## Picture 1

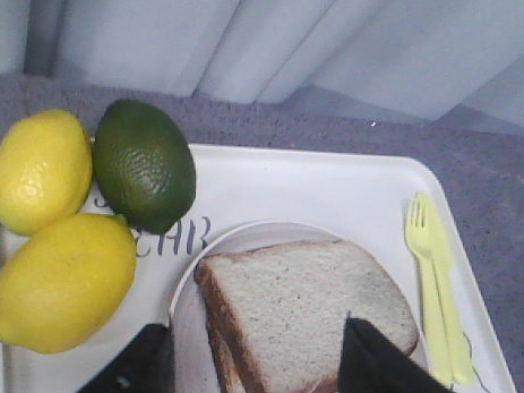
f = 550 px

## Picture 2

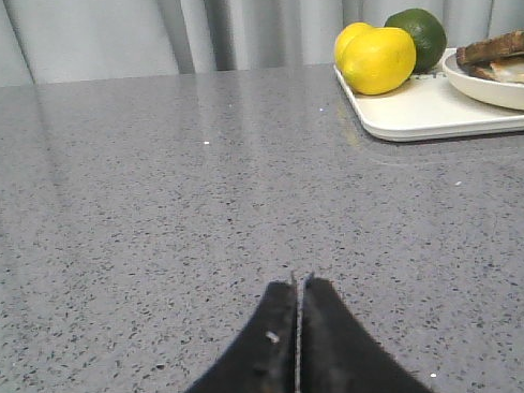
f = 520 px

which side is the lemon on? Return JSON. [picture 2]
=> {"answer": "right"}
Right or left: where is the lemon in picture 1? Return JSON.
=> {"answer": "left"}
